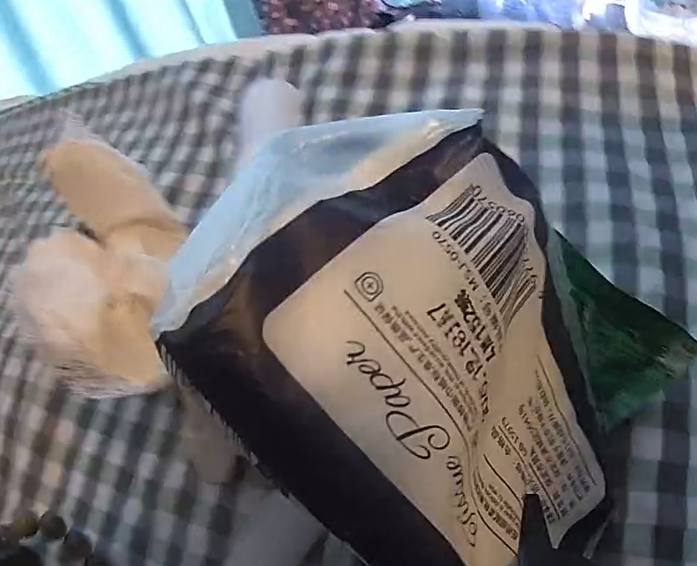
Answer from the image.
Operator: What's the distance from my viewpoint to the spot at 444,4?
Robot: 149.9 cm.
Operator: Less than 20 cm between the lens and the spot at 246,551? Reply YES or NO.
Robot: YES.
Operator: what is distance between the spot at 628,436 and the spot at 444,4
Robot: 163.8 cm.
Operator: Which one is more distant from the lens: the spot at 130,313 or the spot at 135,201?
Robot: The spot at 135,201.
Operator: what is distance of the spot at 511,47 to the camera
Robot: 25.2 cm.
